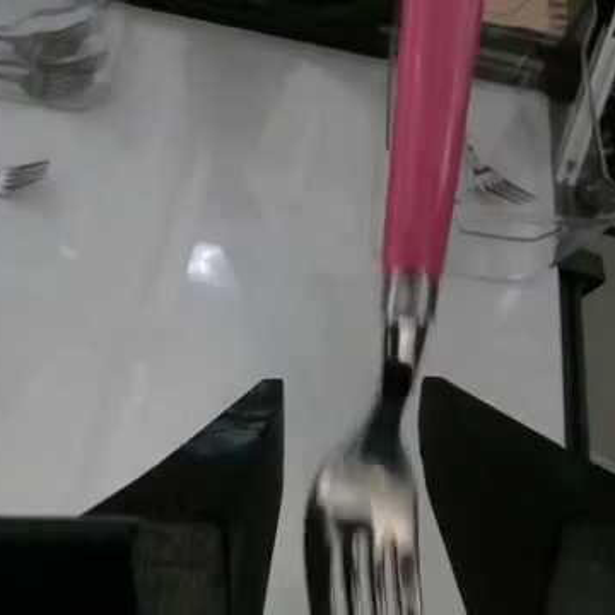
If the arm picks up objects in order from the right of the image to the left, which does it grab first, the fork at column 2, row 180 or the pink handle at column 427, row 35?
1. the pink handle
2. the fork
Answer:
1
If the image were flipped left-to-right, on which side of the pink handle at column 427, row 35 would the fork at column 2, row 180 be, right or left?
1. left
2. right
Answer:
2
